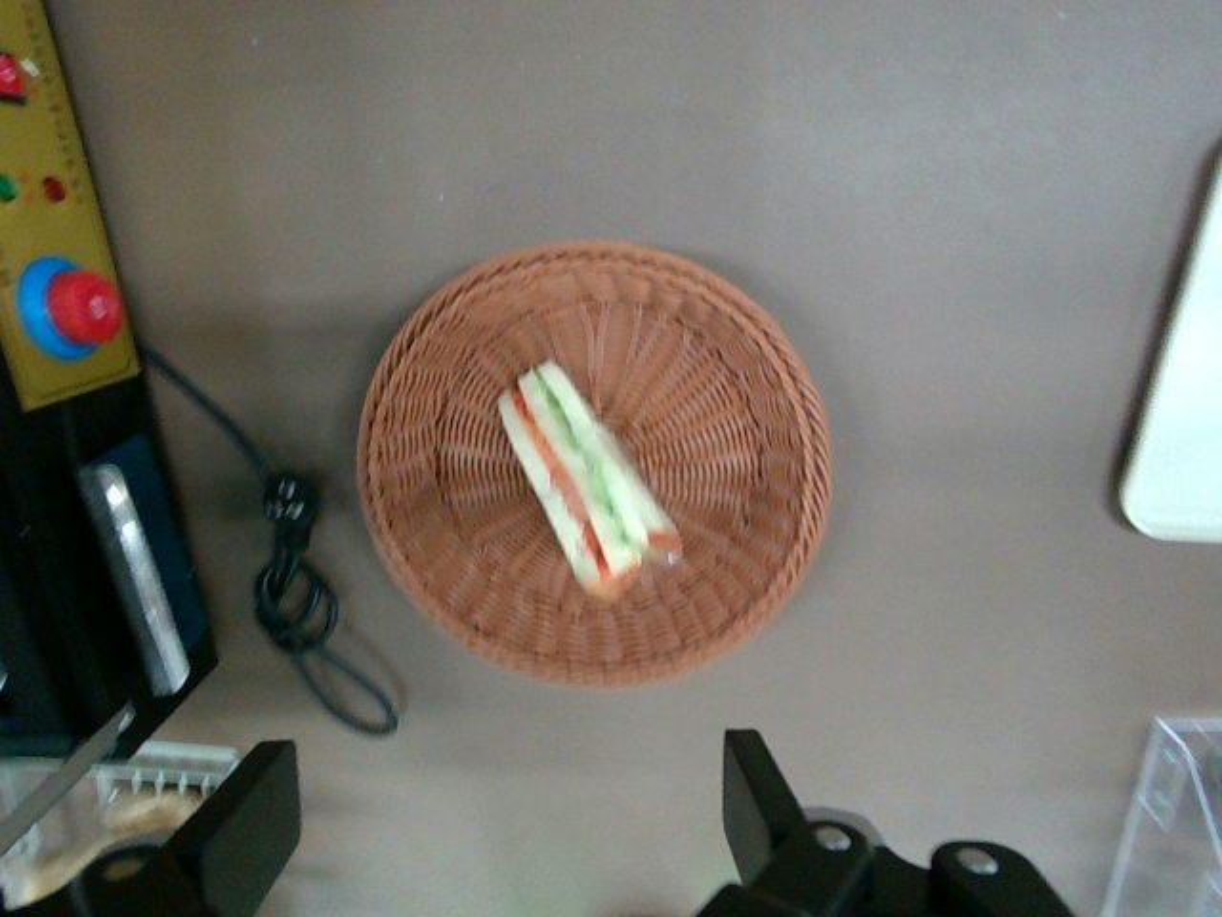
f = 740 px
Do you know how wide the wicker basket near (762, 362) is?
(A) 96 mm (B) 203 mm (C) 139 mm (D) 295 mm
D
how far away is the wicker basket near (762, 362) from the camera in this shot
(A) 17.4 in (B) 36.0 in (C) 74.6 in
A
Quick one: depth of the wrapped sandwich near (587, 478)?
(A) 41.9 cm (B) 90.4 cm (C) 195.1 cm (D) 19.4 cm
A
